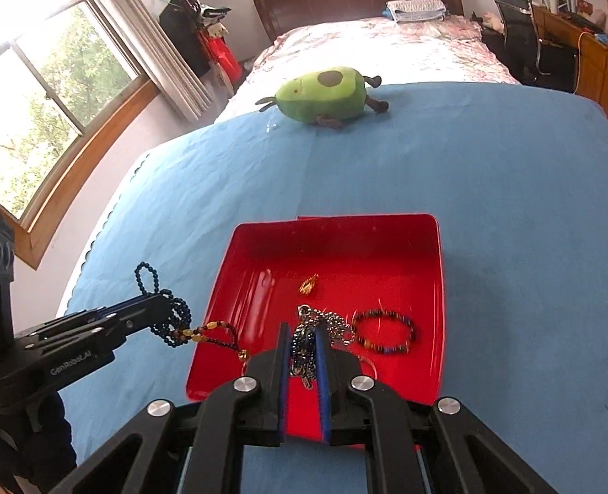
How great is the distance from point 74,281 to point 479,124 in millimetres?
1037

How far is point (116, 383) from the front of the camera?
37.0 centimetres

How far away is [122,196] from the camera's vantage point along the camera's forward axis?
74.0cm

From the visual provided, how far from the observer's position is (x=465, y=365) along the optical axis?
0.775 feet

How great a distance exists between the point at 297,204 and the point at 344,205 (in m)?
0.076

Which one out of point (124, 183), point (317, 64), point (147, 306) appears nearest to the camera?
point (147, 306)

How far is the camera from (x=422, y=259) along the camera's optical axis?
31.2 cm

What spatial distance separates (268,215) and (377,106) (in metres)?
0.303

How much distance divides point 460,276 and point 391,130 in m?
0.295

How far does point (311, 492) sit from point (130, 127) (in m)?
1.955

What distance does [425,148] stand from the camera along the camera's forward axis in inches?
15.96

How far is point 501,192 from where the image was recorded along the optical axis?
0.318m

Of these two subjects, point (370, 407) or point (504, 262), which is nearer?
point (370, 407)

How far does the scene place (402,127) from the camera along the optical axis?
0.450 m

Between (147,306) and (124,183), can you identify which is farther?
(124,183)

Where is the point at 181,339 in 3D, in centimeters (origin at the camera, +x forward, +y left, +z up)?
(18.7, 9.1, -6.8)

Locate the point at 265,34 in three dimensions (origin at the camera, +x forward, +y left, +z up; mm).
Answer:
(2038, 351, 1978)

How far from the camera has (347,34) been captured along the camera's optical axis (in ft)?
5.424

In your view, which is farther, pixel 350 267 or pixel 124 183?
pixel 124 183

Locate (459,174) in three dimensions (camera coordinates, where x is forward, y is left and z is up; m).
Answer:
(0.357, -0.227, 0.107)

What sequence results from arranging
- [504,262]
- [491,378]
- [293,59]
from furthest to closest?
[293,59]
[504,262]
[491,378]

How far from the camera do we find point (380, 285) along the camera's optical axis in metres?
0.319

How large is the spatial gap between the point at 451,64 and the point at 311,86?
47.49 inches
